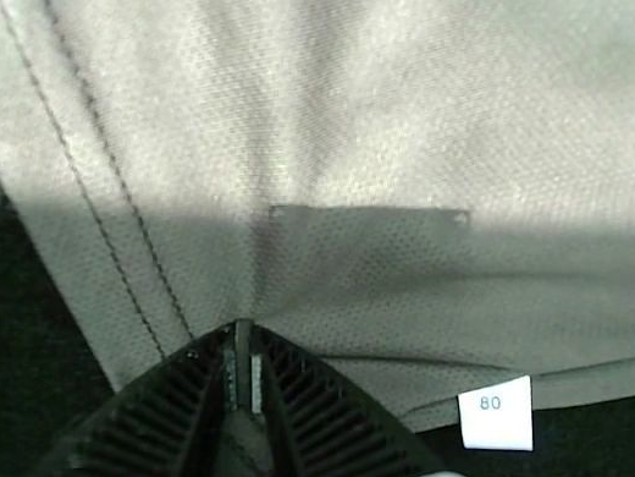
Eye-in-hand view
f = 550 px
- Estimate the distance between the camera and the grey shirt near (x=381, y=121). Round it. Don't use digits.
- thirteen centimetres
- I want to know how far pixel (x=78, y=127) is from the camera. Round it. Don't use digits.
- twelve centimetres
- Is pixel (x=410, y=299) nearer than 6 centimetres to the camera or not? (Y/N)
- N
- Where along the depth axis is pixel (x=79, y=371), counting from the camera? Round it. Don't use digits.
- thirteen centimetres
